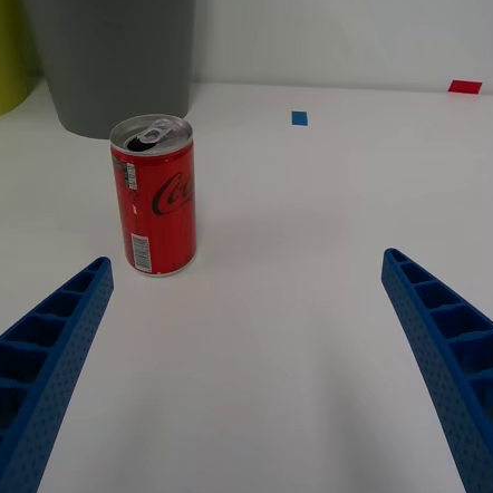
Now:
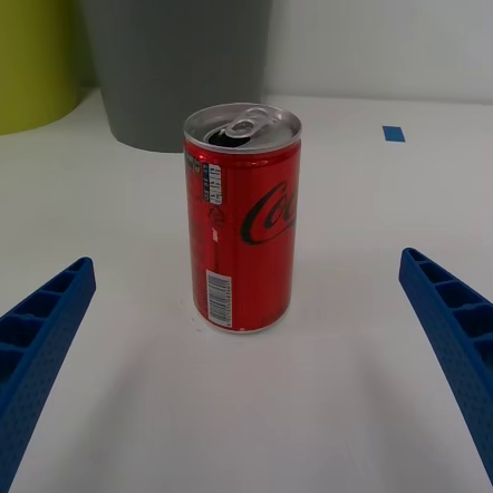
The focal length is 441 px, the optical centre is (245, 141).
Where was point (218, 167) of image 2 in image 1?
[132, 165]
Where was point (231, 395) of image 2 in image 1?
[149, 314]
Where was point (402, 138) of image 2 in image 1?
[305, 122]
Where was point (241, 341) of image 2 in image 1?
[159, 281]
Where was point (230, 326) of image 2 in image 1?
[150, 271]
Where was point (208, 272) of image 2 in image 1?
[132, 235]
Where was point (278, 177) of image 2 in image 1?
[175, 170]
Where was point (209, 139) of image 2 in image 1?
[127, 145]
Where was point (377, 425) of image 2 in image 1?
[243, 326]
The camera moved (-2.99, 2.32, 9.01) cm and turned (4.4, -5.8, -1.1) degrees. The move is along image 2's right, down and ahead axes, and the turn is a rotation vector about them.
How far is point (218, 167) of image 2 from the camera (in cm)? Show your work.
Match in image 1: (132, 165)
Lens distortion: small
Corrected for the turn = (132, 165) rotated by (-4.4, 5.8, 1.1) degrees = (177, 197)
Parallax in x = 177 - 218 = -41 px
Pixels from centre = 177 - 245 = -68 px
Depth = (focal length * move right - pixels from centre * move ahead) / parallax = (441 * (-2.99) - (-68) * 9.01) / (-41) = (-1318.59 - (-612.68)) / (-41) = -705.91 / (-41) = 17.2 cm
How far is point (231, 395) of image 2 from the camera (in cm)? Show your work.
Match in image 1: (149, 314)
Lens distortion: small
Corrected for the turn = (149, 314) rotated by (-4.4, 5.8, 1.1) degrees = (189, 349)
Parallax in y = 349 - 395 = -46 px
Pixels from centre = 349 - 141 = 208 px
Depth = (focal length * move down - pixels from centre * move ahead) / parallax = (441 * 2.32 - 208 * 9.01) / (-46) = (1023.12 - 1874.08) / (-46) = -850.96 / (-46) = 18.5 cm
